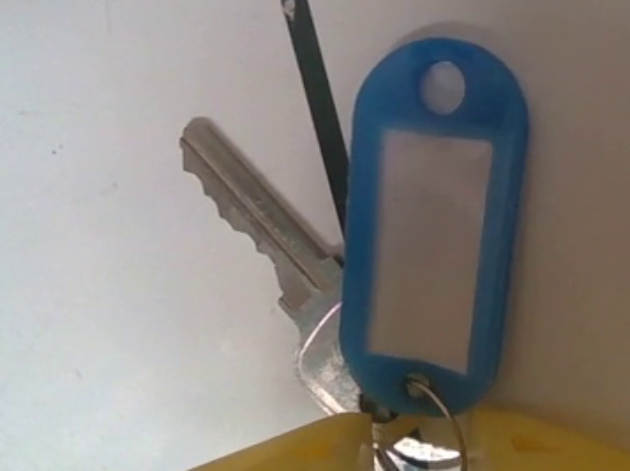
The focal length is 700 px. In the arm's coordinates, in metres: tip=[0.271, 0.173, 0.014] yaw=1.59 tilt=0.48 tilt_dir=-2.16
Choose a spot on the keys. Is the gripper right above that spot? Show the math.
Keys: at (433, 226)
Spot straight below the gripper: (429, 435)
Error right in the picture: about 0.001 m
Error up in the picture: about 0.029 m
Picture right, in the arm's axes = (cos(yaw), sin(yaw)) = (cos(1.59), sin(1.59)) = (-0.019, 1.000)
Picture up, in the arm's axes = (-sin(yaw), cos(yaw)) = (-1.000, -0.019)
Move = error right * picture right + error up * picture up = 0.001 * (-0.019, 1.000) + 0.029 * (-1.000, -0.019) = (-0.029, 0.000) m
New position = tip + move = (0.271, 0.173) + (-0.029, 0.000) = (0.242, 0.173) m
Length of the move = sqrt((-0.029)^2 + 0.000^2) = 0.029 m
Lined up (within 0.02 m)? 0.029 >= 0.02, so no
